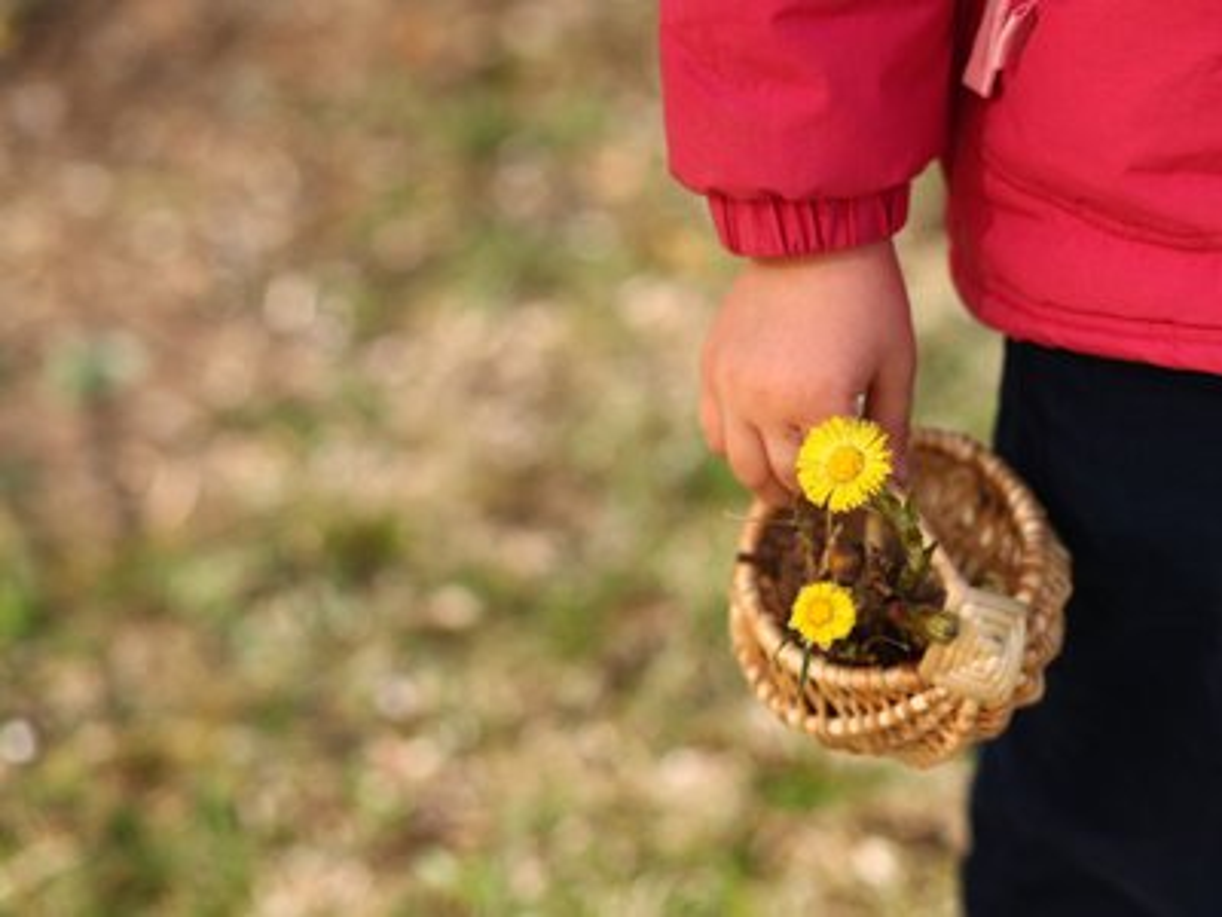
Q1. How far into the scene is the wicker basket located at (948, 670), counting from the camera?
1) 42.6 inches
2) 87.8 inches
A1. 1

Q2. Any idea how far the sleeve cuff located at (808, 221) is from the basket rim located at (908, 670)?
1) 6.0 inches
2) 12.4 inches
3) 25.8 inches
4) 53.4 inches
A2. 1

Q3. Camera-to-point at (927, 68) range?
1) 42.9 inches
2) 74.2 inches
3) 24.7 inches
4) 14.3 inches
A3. 1

